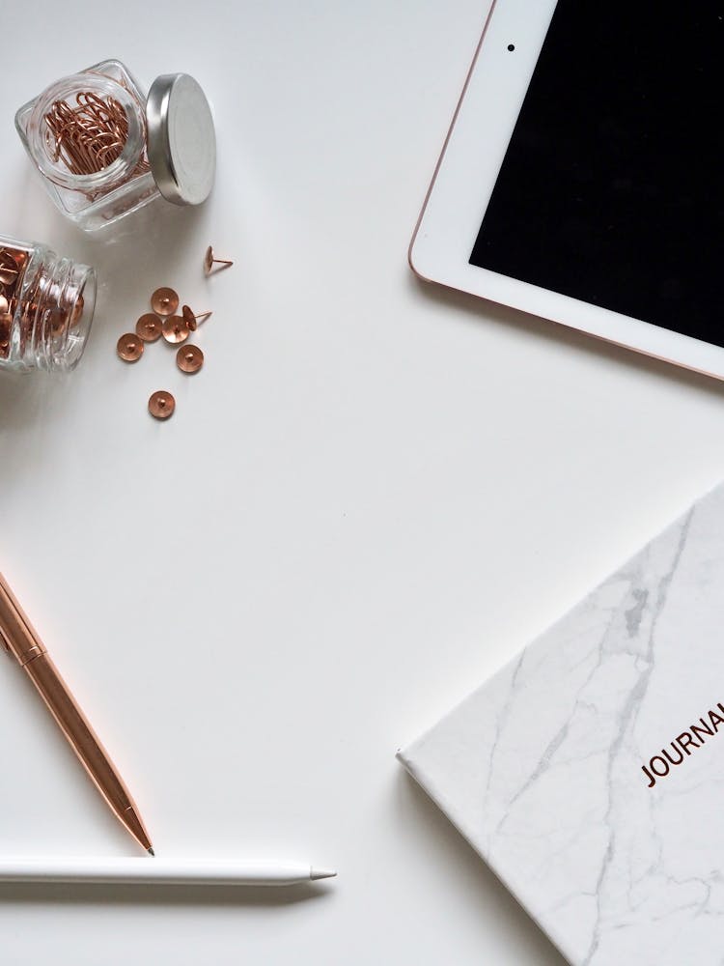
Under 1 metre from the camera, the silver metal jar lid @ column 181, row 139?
Yes
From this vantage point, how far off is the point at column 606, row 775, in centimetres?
Approximately 49.8 centimetres
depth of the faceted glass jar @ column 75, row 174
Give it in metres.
Approximately 0.494 metres
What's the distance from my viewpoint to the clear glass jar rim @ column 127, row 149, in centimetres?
Approximately 48.4 centimetres
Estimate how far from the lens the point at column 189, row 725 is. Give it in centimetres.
Approximately 51.1 centimetres
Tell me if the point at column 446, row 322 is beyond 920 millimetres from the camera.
No
